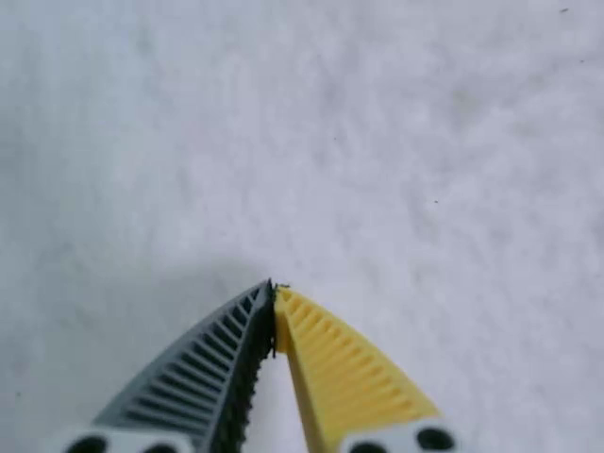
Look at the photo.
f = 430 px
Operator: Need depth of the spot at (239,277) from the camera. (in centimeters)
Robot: 14 cm
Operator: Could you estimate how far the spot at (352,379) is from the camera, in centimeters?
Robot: 9 cm
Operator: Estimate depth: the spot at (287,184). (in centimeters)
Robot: 14 cm
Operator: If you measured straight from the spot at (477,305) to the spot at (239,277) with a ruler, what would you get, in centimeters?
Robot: 8 cm
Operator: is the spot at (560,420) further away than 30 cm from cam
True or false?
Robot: false
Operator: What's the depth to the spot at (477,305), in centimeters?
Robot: 14 cm
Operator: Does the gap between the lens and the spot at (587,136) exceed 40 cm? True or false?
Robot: false
